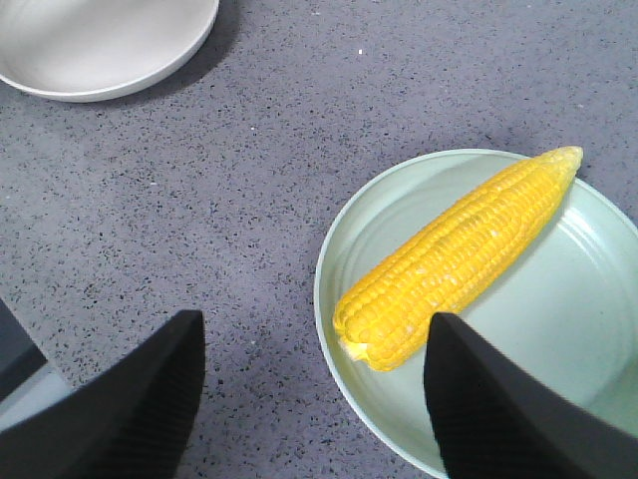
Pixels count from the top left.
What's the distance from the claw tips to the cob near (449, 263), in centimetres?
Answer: 15.4cm.
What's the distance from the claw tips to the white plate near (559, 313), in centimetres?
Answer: 22.0cm.
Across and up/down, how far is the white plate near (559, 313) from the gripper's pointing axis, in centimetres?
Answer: Right by 14.1cm; down by 8.3cm.
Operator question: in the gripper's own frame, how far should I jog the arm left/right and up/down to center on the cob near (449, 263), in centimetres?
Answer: Right by 6.9cm; down by 4.2cm.
